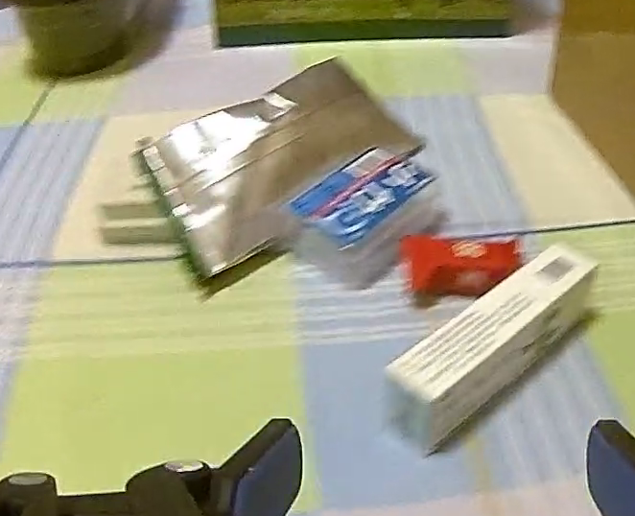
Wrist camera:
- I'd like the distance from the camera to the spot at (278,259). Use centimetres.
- 40.8 cm
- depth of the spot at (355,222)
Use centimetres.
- 38.2 cm
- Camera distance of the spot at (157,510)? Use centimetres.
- 9.0 cm
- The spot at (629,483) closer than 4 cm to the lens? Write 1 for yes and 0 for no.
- 0
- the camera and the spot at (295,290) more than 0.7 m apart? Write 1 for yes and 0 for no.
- 0
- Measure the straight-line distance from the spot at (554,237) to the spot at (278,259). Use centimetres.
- 16.4 cm
